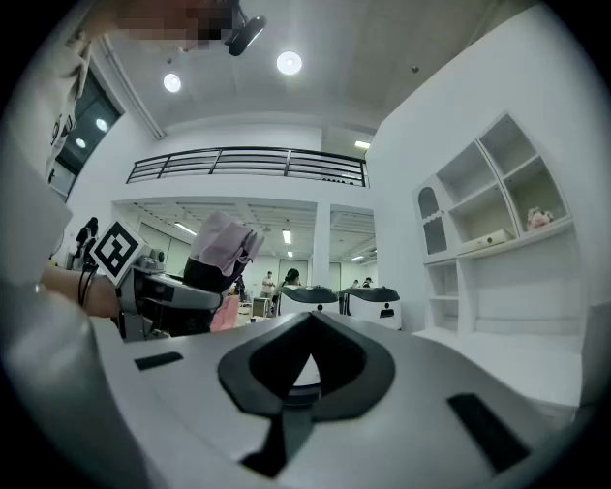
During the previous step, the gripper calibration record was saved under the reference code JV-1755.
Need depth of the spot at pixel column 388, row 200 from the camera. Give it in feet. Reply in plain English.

From where the picture was taken, the spot at pixel column 388, row 200 is about 6.0 feet away.

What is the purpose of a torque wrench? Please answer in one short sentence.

A torque wrench is used to tighten a fastener to a specified torque.

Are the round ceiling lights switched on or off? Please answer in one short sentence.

The round ceiling lights are switched on.

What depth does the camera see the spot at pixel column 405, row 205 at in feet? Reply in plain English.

The spot at pixel column 405, row 205 sits 4.8 feet from the camera.

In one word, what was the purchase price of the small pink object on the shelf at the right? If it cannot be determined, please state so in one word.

Indeterminable

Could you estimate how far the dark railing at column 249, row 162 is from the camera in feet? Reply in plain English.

The image puts the dark railing at column 249, row 162 at a depth of 8.1 feet.

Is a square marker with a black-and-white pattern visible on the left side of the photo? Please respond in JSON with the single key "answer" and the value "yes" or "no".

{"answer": "yes"}

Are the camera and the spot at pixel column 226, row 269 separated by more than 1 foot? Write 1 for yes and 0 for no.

0

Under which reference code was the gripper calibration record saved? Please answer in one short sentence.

The gripper calibration record was saved under the reference code JV-1755.

